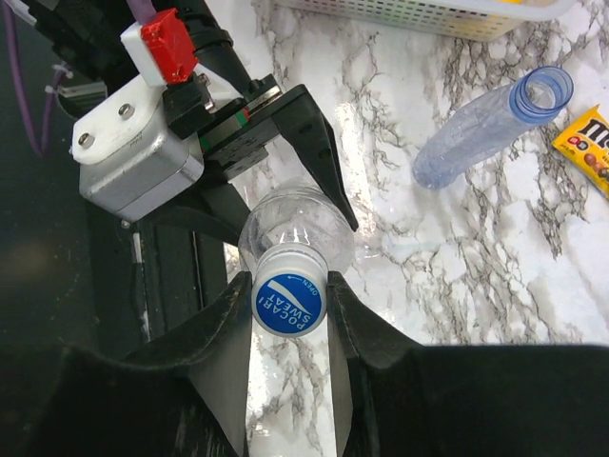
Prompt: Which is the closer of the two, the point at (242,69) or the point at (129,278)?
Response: The point at (242,69)

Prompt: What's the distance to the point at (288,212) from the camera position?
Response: 19.5 cm

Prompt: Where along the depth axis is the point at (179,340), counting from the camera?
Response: 8.1 cm

